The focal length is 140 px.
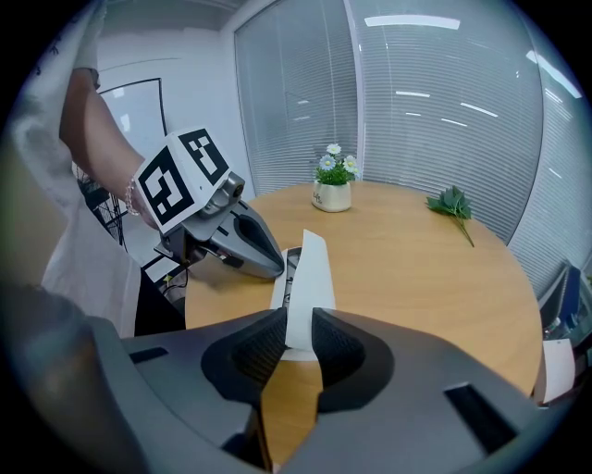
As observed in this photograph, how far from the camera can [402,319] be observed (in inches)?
5.54

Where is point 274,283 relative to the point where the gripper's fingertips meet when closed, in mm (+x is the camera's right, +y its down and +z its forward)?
(-29, 16, 103)

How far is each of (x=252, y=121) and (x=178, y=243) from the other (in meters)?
1.57

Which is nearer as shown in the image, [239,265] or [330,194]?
[239,265]

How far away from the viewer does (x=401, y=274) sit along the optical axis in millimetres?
201

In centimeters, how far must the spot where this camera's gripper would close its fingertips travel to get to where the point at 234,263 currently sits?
8.7

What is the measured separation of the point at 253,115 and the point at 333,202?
1384mm

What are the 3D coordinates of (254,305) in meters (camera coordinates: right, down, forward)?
(-0.060, 0.092, 0.180)

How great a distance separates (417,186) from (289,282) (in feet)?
3.04

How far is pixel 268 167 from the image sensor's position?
1.29 metres

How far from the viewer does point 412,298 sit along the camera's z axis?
0.532 ft

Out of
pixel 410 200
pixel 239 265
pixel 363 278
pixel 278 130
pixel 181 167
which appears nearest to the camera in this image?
pixel 181 167

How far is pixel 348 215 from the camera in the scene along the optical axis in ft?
1.28

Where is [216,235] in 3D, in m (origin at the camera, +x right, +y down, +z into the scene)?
(-0.081, -0.003, 0.129)

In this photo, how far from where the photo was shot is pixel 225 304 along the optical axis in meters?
0.18

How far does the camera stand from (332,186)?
37.0 centimetres

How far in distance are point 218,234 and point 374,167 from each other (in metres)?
0.95

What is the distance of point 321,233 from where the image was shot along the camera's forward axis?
31.8cm

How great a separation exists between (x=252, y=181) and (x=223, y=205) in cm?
162.2

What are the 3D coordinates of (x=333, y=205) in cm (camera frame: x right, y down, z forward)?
(10.4, -9.9, 39.6)

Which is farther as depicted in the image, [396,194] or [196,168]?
[396,194]

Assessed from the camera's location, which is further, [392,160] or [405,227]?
[392,160]

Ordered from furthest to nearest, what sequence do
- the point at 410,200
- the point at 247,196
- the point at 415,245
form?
the point at 247,196 > the point at 410,200 > the point at 415,245

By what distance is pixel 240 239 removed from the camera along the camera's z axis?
0.496 feet

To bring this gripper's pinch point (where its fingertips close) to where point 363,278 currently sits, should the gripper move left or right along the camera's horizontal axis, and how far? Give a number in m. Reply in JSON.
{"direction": "right", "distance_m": 0.110}

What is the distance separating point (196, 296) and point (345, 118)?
1.11 meters

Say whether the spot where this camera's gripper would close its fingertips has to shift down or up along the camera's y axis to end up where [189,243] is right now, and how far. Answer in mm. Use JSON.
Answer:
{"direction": "up", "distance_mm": 48}
